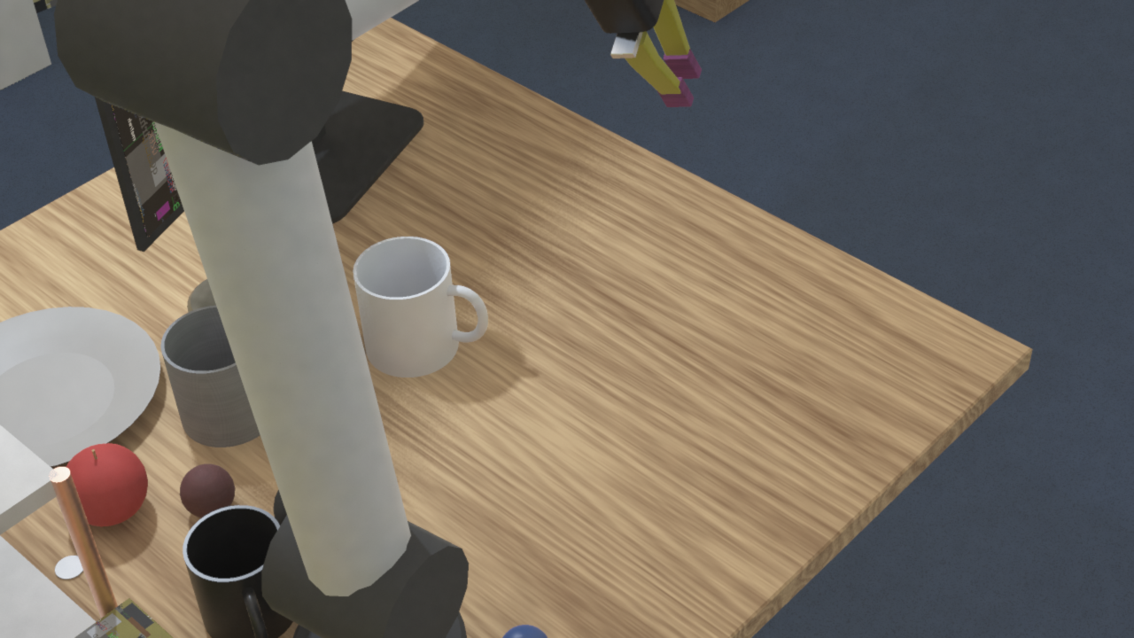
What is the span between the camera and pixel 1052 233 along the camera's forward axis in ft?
9.860

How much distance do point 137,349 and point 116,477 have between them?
0.698 feet

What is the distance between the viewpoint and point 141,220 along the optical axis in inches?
61.38

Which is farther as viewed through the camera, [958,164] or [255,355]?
[958,164]

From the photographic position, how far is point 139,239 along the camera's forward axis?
1.567 meters

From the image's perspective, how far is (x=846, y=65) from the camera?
3.432 m

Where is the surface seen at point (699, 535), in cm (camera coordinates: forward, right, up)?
(141.5, 11.4, -18.6)

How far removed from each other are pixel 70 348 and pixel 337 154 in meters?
0.379

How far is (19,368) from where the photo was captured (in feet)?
5.242

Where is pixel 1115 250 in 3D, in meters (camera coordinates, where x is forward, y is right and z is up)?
(2.964, 0.989, 0.124)

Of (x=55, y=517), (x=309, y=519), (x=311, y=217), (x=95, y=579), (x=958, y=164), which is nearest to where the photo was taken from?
(x=311, y=217)

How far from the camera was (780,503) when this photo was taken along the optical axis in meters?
1.439

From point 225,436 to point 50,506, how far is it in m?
0.165

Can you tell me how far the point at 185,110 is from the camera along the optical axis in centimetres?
84.1

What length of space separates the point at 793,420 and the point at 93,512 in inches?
24.68

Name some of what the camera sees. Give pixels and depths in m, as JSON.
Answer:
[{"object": "coin", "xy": [68, 568], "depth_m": 1.412}]

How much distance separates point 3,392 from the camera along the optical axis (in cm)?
157.4

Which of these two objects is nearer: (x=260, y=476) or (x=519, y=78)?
(x=260, y=476)
